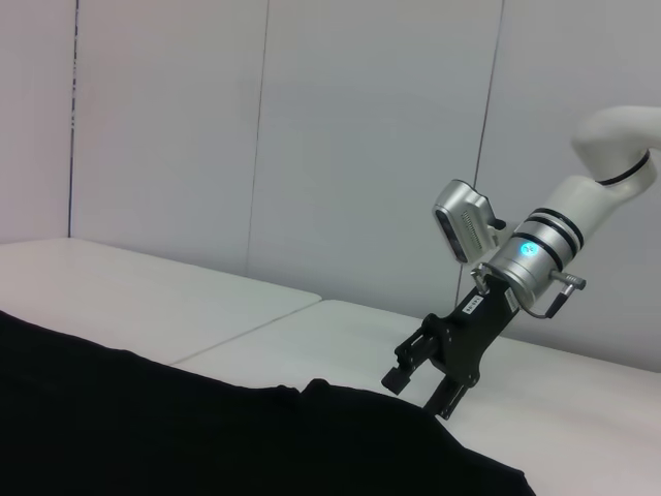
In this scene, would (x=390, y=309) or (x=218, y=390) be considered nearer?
(x=218, y=390)

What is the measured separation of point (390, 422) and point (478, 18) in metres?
0.574

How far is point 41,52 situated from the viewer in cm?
103.3

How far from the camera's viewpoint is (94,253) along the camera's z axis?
1075 millimetres

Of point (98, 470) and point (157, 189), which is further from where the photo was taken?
point (157, 189)

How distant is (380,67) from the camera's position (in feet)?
2.997

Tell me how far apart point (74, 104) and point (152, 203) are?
0.717ft

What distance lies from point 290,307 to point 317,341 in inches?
5.25

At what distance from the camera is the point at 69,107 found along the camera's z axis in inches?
43.01

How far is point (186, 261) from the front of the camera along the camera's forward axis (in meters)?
1.086

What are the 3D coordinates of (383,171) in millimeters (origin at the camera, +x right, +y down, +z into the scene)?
(89, -119, 934)

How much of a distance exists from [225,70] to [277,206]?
9.00 inches

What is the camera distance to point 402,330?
86.1cm

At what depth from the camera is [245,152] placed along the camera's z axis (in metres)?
1.012

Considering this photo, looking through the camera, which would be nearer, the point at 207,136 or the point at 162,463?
the point at 162,463

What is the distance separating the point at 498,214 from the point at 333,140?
0.268 metres

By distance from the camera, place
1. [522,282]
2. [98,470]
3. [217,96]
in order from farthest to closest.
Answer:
[217,96] > [522,282] > [98,470]

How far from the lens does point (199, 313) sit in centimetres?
83.0

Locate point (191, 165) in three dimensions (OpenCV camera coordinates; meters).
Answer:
(-0.220, -0.143, 1.051)

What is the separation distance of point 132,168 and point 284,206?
0.951 feet

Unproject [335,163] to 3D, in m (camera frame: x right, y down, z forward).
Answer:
(0.018, -0.134, 0.960)

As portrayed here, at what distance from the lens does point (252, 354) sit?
2.325ft

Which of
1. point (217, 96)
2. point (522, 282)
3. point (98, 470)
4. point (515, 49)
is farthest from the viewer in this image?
point (217, 96)
